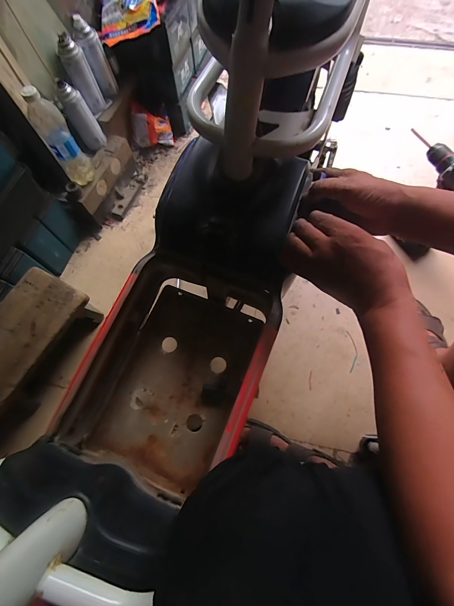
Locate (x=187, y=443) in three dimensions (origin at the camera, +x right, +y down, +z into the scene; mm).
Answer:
(-69, 246, 503)

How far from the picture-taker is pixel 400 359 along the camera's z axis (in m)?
0.281

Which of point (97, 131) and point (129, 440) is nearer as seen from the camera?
point (129, 440)

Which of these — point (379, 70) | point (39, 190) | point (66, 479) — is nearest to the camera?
point (66, 479)

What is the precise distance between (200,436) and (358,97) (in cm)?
125.8

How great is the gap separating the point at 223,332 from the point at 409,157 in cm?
86.8

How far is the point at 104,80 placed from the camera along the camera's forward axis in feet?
2.566

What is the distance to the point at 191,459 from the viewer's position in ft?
1.623

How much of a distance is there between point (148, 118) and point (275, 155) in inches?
29.47

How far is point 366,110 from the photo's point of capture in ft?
3.402

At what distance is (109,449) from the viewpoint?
0.502 meters

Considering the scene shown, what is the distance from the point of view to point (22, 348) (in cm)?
60.0

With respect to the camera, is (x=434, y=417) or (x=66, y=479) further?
(x=66, y=479)

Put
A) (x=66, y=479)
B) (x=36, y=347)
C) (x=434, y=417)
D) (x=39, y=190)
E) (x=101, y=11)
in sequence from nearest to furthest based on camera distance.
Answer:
(x=434, y=417), (x=66, y=479), (x=36, y=347), (x=39, y=190), (x=101, y=11)

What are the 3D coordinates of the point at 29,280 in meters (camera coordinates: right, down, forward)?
(-0.453, -0.052, 0.656)

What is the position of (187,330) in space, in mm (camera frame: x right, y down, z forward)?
(-78, 55, 569)

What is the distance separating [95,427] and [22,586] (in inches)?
12.44

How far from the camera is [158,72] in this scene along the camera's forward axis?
0.838 m

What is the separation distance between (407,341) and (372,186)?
0.661 feet

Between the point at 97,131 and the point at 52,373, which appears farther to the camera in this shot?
the point at 97,131

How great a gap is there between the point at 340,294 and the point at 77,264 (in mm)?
765

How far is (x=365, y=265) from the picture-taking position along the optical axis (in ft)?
1.018

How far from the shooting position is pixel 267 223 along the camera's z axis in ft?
1.315
